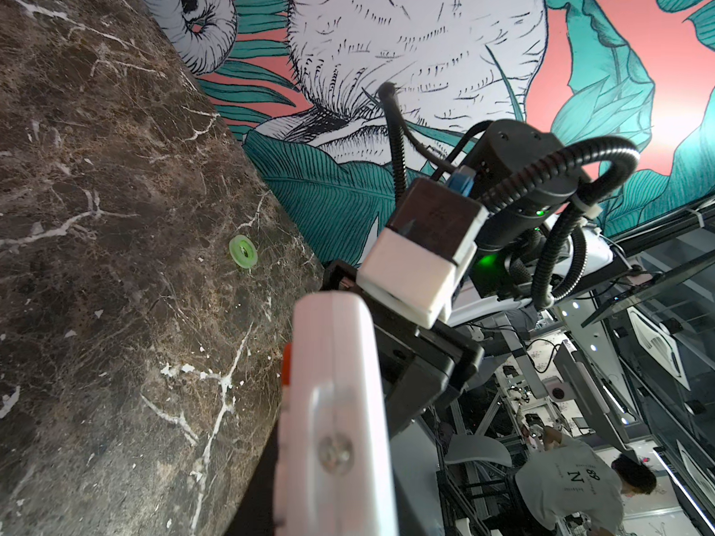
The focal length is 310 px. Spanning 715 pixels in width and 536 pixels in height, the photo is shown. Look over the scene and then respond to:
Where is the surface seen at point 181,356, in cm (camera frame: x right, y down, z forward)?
(-18.8, 8.7, 31.7)

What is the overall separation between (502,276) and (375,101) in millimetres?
521

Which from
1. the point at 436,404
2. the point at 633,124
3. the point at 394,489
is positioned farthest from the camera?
the point at 633,124

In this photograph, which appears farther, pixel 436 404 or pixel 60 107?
pixel 60 107

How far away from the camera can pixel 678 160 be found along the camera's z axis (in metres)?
0.687

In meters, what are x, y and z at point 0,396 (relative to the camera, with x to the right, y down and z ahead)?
(-0.235, 0.080, 0.185)

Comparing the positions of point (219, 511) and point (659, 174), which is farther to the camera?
point (659, 174)

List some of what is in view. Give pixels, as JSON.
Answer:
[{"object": "green ring", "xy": [242, 252]}, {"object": "remote", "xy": [335, 420]}]

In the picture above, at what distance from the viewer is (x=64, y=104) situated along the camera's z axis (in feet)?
0.997

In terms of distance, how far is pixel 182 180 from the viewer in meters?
0.429

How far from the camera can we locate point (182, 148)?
45.4cm

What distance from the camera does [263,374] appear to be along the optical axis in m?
0.419

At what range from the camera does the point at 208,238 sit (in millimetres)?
428

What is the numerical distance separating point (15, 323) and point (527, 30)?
31.90 inches

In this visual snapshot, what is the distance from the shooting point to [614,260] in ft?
1.352

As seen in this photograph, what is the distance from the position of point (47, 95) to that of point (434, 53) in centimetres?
61.5

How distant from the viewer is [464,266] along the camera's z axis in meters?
0.121

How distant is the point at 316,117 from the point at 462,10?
0.324 meters
